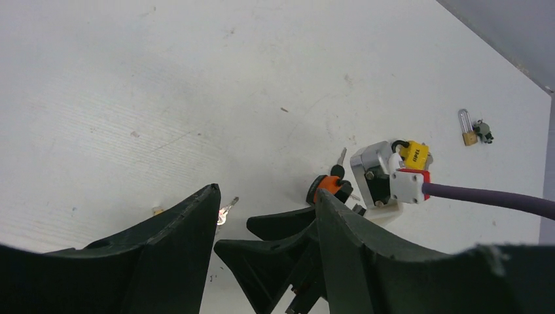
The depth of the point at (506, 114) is 64.0cm.
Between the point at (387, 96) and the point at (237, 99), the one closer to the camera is the point at (237, 99).
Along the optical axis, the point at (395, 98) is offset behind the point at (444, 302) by 45.4cm.
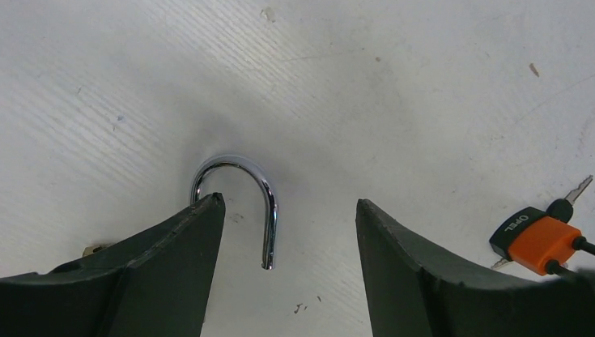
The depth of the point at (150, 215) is 20.3cm.
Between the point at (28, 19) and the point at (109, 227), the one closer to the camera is the point at (28, 19).
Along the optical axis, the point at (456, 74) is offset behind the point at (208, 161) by 3.1cm.
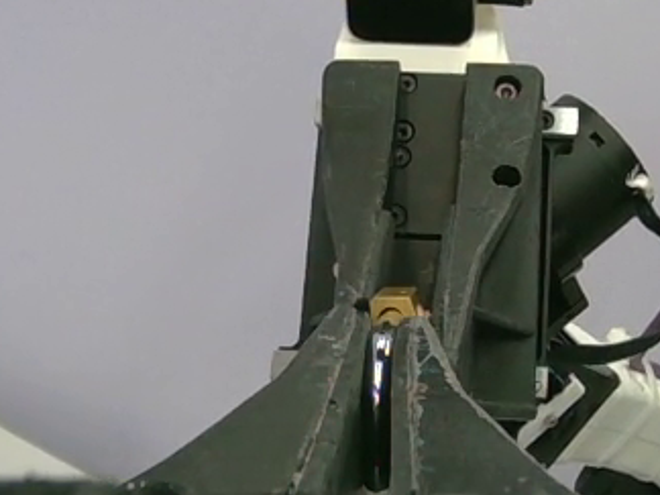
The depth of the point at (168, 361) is 90.3cm.
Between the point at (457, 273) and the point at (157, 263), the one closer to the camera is the point at (457, 273).
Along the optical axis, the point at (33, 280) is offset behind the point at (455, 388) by 80.3cm.
